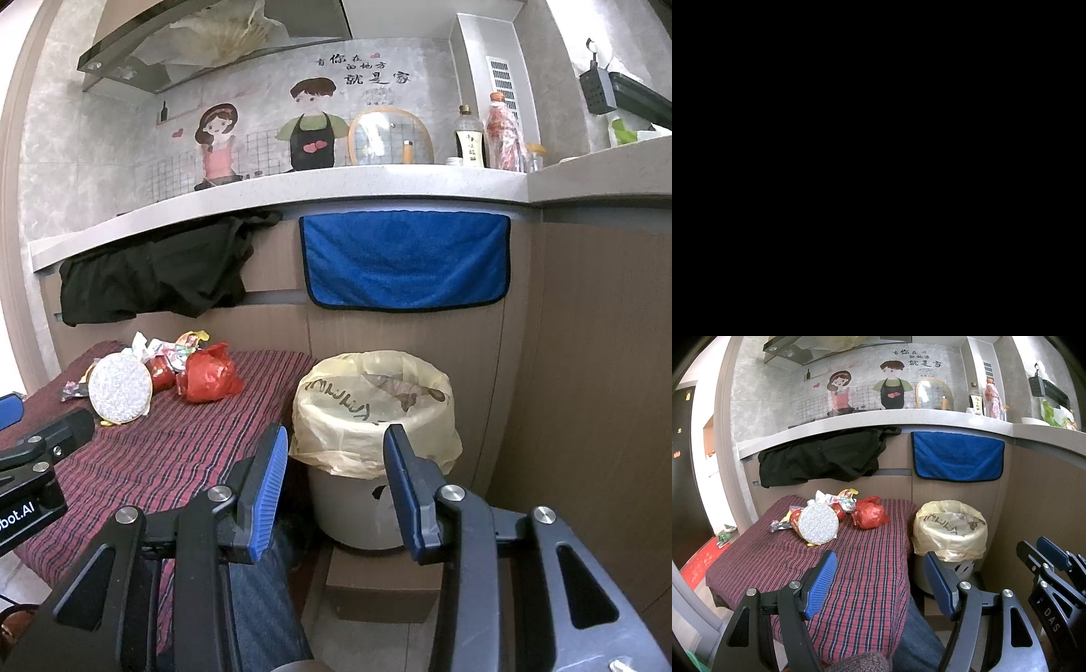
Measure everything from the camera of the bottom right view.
Question: Ranking the blue towel at pixel (956, 456) and the yellowish bag at pixel (950, 529) by distance from the camera, which comes out farther?
Answer: the blue towel

Question: I'd like to know the width of the crumpled red plastic bag at pixel (869, 512).
Answer: 0.090m

Question: Which is further into the scene, the black cloth at pixel (822, 457) or the crumpled red plastic bag at pixel (869, 512)?
Answer: the black cloth

